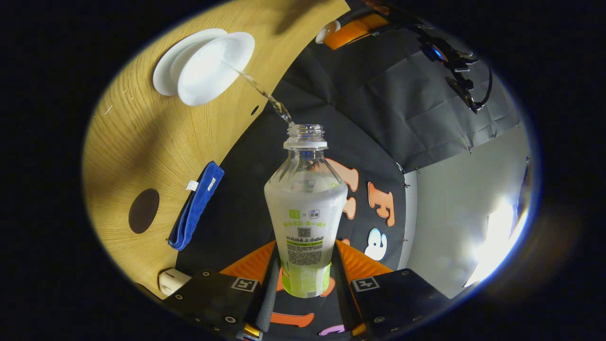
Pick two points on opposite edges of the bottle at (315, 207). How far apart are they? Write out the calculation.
Real size ~ 4.9 cm
Edges: (270, 217), (345, 202)
Size in pixels = sqrt((345 - 270)**2 + (217 - 202)**2) = 76 px
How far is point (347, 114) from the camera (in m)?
0.821
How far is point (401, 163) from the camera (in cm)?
110.2
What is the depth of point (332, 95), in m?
0.736
